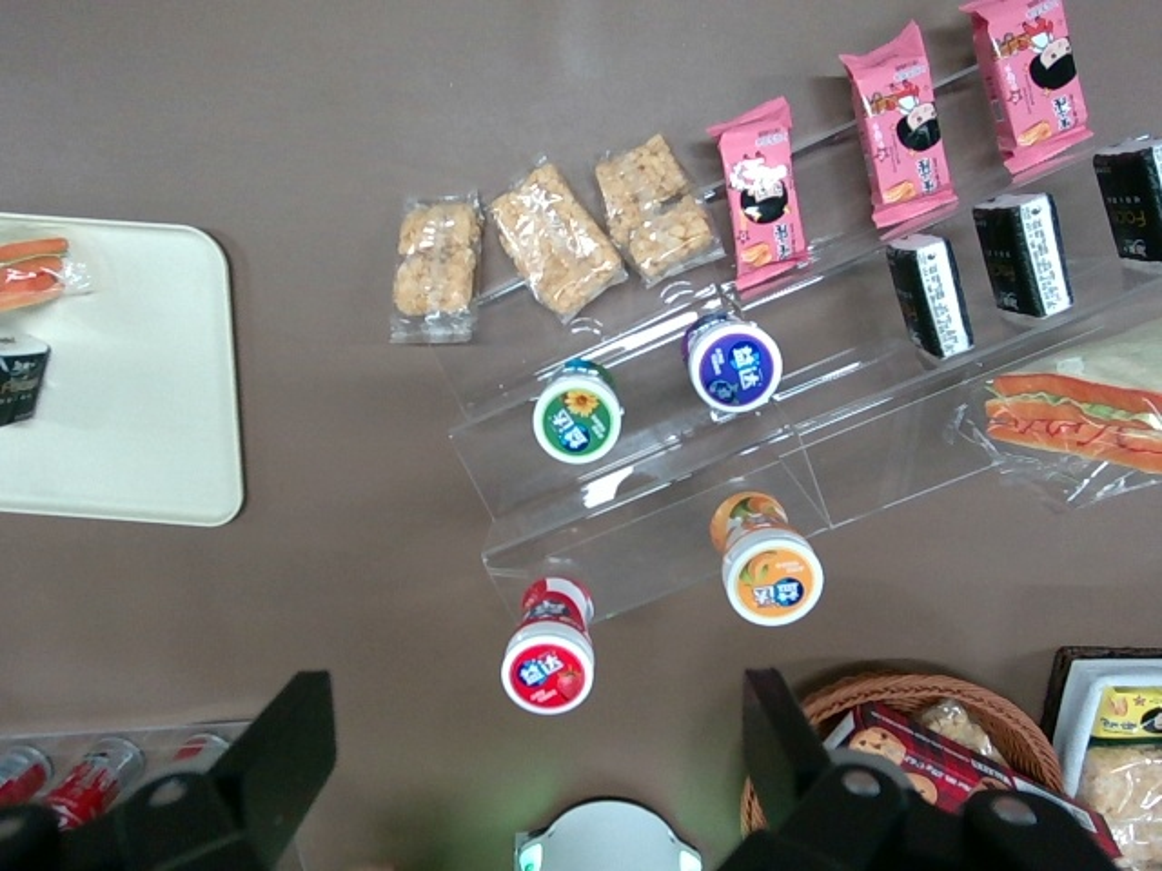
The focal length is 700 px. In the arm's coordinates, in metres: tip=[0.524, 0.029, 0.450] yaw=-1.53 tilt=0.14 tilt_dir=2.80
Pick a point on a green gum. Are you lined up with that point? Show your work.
Green gum: pixel (581, 418)
Spot straight below the gripper: (598, 403)
Error right in the picture ≈ -0.010 m
Error up in the picture ≈ -0.010 m
Picture right, in the arm's axes = (cos(yaw), sin(yaw)) = (cos(-1.53), sin(-1.53)) = (0.041, -0.999)
Picture up, in the arm's axes = (-sin(yaw), cos(yaw)) = (0.999, 0.041)
Move = error right · picture right + error up · picture up = -0.010 · (0.041, -0.999) + (-0.010) · (0.999, 0.041) = (-0.010, 0.010) m
Goal = tip + move = (0.524, 0.029) + (-0.010, 0.010) = (0.514, 0.039) m
Length of the move = √((-0.010)² + 0.010²) = 0.014 m
Lined up (within 0.02 m)? 0.014 < 0.02, so yes
